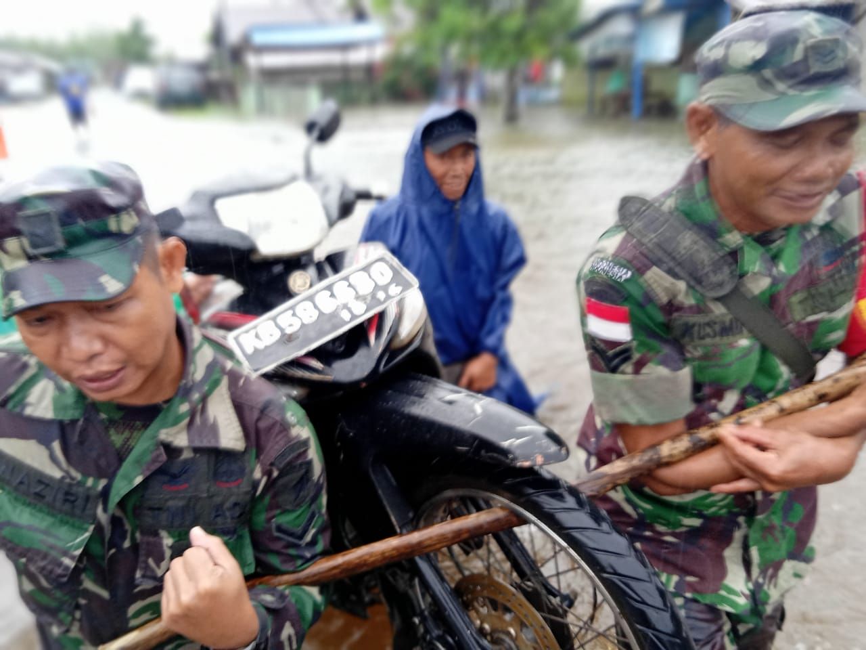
camera to the motorcycle license plate distance pls
A: 152 cm
B: 80 cm
A
What's the depth to the shoulder strap?
A: 134 cm
B: 83 cm
A
What's the z-distance of the spot at pixel (300, 518) from the camera?
A: 620 cm
B: 299 cm
C: 144 cm
C
Say the depth of the spot at pixel (201, 433).
A: 69 cm
B: 34 cm
C: 138 cm
C
